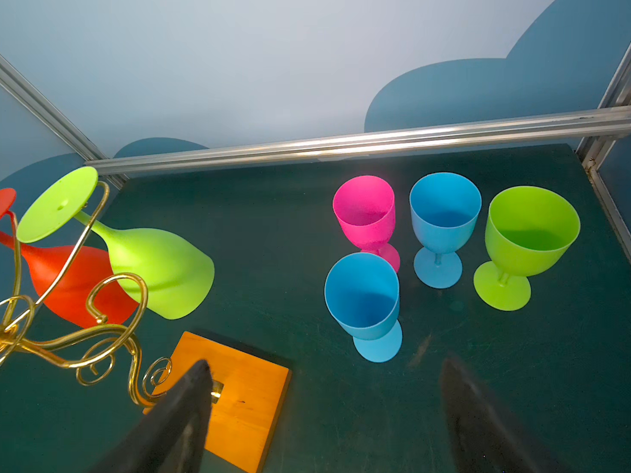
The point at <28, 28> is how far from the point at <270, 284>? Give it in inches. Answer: 26.4 inches
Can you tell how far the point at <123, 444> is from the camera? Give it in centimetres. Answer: 6.7 centimetres
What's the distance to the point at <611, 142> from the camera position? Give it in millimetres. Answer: 497 millimetres
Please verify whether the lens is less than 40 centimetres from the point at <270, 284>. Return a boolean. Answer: false
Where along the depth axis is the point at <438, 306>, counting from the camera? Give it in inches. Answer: 17.9 inches
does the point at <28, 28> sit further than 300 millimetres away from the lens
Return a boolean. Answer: true
